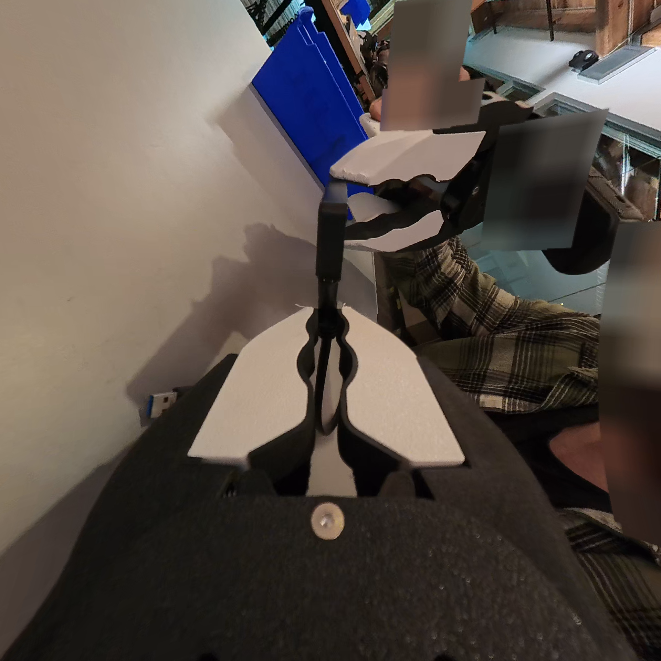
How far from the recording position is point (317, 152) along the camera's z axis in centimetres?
47.1

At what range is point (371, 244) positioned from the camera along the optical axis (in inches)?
7.31

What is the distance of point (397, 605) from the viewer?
0.04 meters

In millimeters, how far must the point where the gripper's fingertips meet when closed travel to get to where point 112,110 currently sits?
208

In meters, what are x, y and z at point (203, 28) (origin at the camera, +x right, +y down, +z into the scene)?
(-0.157, -0.375, 0.344)

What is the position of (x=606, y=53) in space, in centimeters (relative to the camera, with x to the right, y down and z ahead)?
(286.3, -286.7, 287.4)

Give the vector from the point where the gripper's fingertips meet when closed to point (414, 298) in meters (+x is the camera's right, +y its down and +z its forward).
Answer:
(0.147, -0.046, 0.339)

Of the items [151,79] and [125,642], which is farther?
[151,79]

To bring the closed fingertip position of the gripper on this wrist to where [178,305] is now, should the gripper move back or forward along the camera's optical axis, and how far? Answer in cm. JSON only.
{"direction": "forward", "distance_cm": 3.3}

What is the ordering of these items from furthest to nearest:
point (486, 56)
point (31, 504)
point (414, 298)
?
point (486, 56) → point (414, 298) → point (31, 504)

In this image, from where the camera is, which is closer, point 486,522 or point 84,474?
point 486,522

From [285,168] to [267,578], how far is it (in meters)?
0.45

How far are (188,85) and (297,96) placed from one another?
0.652ft

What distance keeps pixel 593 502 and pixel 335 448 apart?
288 mm

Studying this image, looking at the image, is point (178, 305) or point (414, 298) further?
point (414, 298)

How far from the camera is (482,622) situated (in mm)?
39

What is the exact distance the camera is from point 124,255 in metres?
0.16

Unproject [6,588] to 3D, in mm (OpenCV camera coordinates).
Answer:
(-104, 83, 89)

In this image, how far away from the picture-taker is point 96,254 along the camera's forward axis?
0.15 metres

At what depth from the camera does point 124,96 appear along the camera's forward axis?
0.663 feet

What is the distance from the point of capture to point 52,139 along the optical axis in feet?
0.49

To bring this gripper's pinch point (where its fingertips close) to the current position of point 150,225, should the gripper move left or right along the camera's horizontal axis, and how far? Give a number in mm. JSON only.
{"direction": "left", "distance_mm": 117}

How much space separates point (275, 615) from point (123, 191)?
221 millimetres

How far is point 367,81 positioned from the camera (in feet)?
4.55

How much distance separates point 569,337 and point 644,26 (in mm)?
4673

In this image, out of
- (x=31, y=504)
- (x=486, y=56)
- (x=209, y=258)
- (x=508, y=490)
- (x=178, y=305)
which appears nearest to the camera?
(x=508, y=490)

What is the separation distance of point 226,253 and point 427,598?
23.8 centimetres
